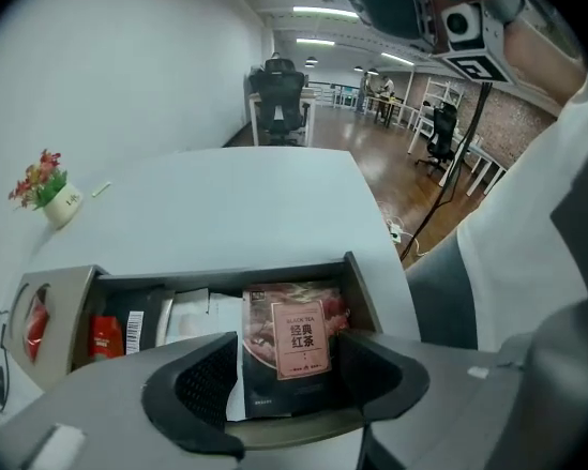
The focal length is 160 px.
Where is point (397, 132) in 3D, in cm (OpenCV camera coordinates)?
(271.3, -269.7, 349.0)

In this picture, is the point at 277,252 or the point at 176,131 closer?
the point at 277,252

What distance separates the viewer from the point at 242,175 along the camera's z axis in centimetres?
27.5

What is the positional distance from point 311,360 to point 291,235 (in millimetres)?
132

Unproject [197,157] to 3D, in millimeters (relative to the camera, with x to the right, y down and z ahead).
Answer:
(-227, -190, 333)

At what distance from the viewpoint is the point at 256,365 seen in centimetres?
8.1

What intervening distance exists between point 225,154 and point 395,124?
19.285 feet

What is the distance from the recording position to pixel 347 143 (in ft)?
8.130

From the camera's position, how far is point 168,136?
1.045m

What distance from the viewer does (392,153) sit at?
8.072ft

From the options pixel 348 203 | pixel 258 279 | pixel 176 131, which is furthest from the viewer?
pixel 176 131

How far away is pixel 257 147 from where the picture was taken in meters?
0.364

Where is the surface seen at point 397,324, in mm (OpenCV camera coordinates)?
(101, 84, 127)

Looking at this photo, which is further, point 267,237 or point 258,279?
point 267,237

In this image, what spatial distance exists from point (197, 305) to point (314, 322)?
0.088 meters

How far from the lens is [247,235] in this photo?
18.7 cm

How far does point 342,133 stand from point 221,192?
132.33 inches

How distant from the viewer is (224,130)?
6.574ft

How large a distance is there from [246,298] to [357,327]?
0.082 metres

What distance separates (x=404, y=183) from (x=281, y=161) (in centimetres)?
220.8

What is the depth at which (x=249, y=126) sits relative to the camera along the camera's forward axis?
2.780 metres

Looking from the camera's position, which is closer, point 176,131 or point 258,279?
point 258,279

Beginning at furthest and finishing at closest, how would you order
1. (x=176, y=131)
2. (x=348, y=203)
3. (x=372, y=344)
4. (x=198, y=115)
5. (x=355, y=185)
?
1. (x=198, y=115)
2. (x=176, y=131)
3. (x=355, y=185)
4. (x=348, y=203)
5. (x=372, y=344)
